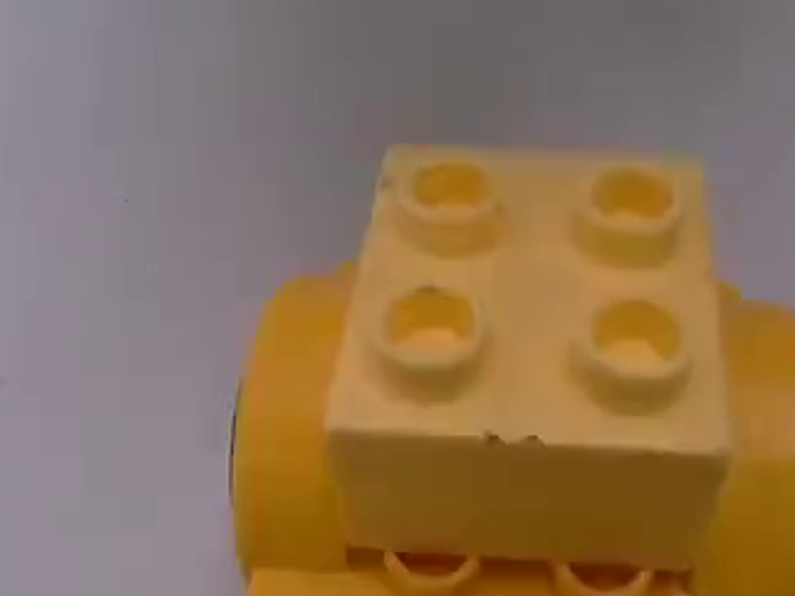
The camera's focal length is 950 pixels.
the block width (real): 1.2 inches.
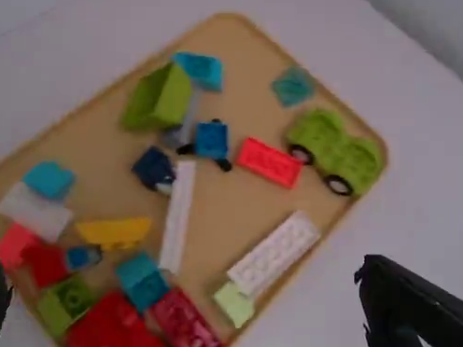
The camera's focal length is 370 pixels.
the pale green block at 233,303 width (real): 0.9 inches.
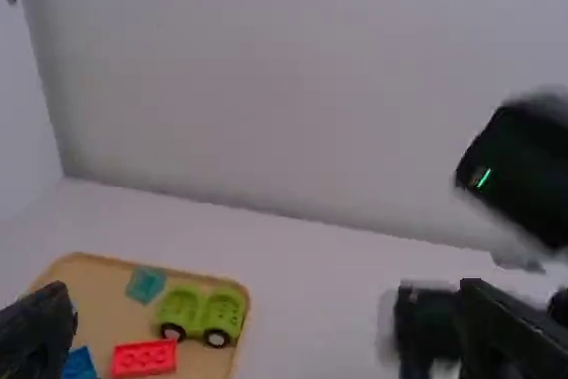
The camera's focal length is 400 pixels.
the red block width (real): 1.3 inches.
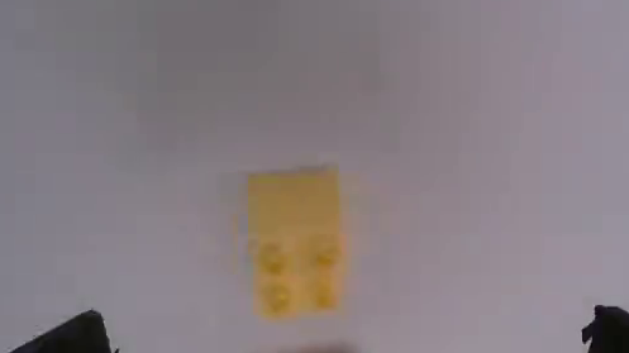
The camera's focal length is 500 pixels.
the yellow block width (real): 1.3 inches.
